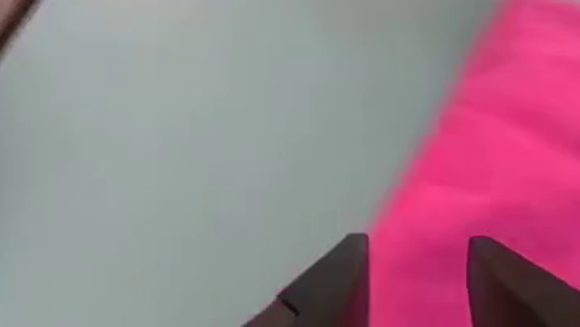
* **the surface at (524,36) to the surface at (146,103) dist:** 19.8cm
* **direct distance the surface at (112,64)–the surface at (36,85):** 3.9cm
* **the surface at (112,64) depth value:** 29.5cm
